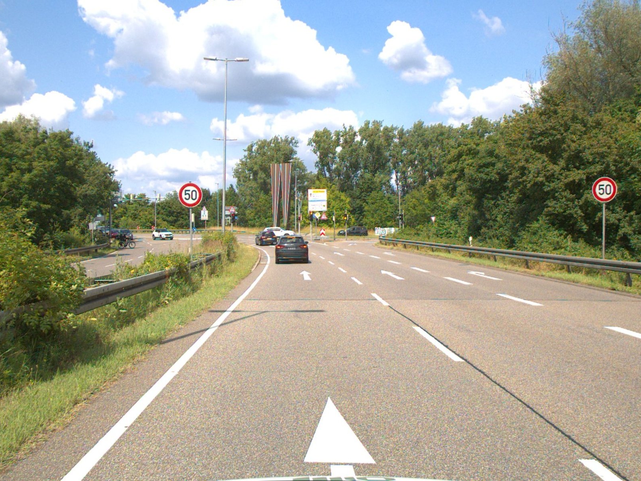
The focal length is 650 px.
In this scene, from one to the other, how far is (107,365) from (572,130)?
30120mm

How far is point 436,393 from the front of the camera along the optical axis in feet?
21.3

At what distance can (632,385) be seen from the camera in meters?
6.77

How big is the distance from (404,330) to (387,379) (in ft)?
12.5

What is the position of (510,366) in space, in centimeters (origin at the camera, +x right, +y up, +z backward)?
(226, -144, -775)

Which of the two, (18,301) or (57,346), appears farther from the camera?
(57,346)

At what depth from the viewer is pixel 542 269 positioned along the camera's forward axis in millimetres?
25314

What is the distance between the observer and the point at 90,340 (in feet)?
27.3

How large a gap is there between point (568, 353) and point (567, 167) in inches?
1041

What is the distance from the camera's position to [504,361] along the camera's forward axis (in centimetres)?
804

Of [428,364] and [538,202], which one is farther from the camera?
[538,202]

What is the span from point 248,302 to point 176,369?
7.44 metres

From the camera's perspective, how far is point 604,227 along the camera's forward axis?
34796 millimetres

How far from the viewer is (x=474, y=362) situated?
26.1 ft

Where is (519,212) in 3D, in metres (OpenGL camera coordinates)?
(11.26, 1.54, -36.85)

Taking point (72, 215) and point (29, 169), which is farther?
point (72, 215)

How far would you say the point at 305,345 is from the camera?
9.15m

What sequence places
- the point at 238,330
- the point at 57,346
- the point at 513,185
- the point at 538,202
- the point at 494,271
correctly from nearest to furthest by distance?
1. the point at 57,346
2. the point at 238,330
3. the point at 494,271
4. the point at 538,202
5. the point at 513,185

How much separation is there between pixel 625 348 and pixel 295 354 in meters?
4.59

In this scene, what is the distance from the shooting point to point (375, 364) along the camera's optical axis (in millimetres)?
7784

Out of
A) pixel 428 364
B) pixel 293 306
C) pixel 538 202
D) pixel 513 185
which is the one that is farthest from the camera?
pixel 513 185

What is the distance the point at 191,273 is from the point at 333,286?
4.55 meters

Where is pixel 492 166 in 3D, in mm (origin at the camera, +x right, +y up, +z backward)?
(10571, 4365, -39995)
